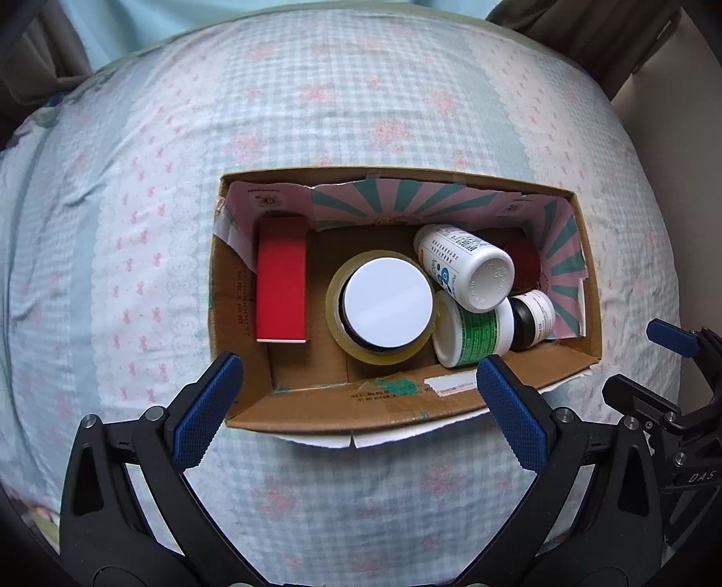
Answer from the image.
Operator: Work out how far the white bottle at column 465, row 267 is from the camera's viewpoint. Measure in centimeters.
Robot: The white bottle at column 465, row 267 sits about 16.9 centimeters away.
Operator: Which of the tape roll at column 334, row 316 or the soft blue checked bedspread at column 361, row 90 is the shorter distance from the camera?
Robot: The tape roll is nearer the lens.
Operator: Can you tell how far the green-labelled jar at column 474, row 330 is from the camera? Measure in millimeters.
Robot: Looks like 197 millimeters.
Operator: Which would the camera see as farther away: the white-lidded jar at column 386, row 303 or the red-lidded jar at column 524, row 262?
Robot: The red-lidded jar, by depth.
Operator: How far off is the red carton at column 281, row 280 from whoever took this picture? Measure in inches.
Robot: It's 8.3 inches away.
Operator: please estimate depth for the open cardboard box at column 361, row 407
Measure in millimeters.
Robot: 172 millimeters.
